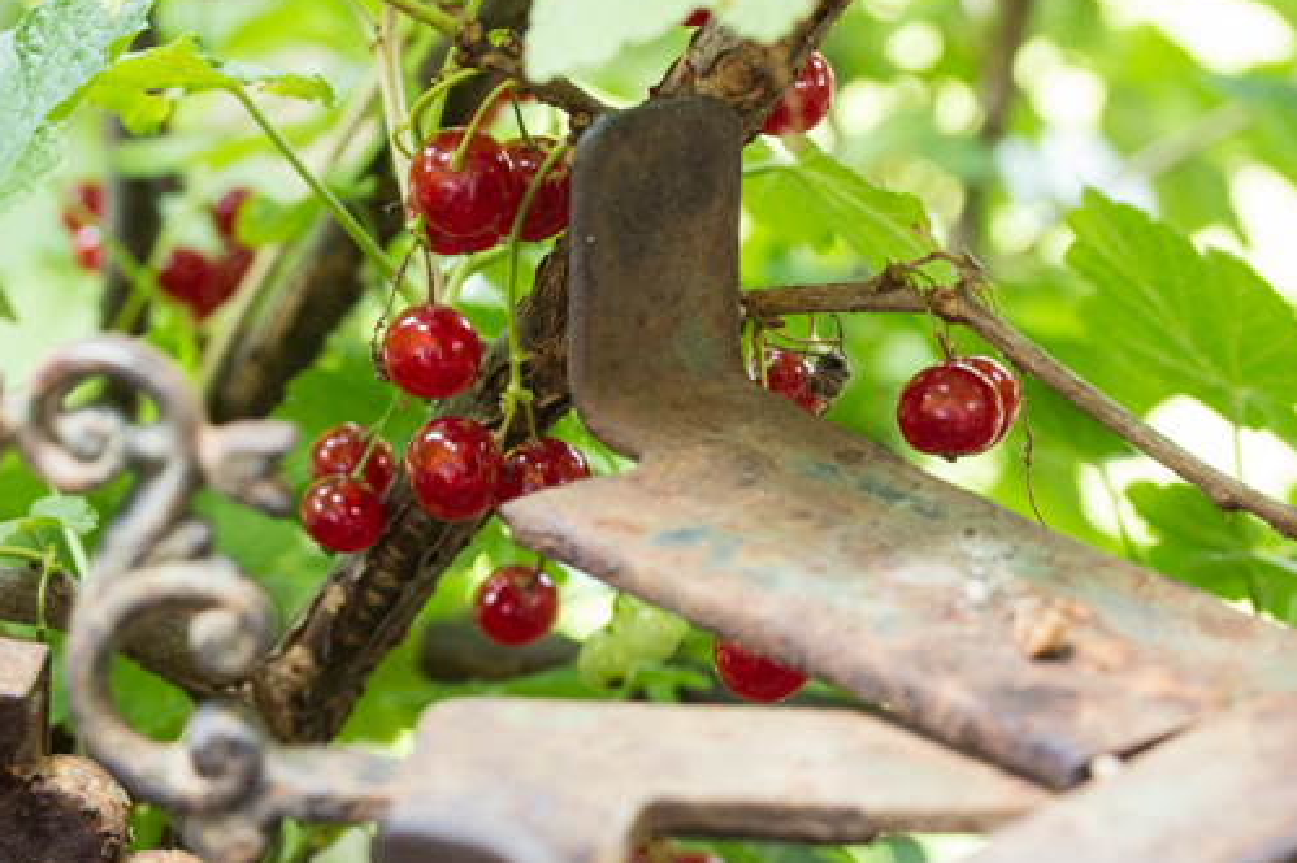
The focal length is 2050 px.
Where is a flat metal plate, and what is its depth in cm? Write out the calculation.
Location: (846, 508)
Endpoints: (573, 289), (1150, 742)
Size in pixels = √((1150 − 573)² + (742 − 289)²) = 734 px
Actual size ≈ 6.2 cm
Depth = focal length × actual size / size in pixels = 2050 × 6.2 / 734 = 17.3 cm
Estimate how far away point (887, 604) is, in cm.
16.6
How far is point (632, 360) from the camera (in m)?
0.193
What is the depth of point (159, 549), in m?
0.158
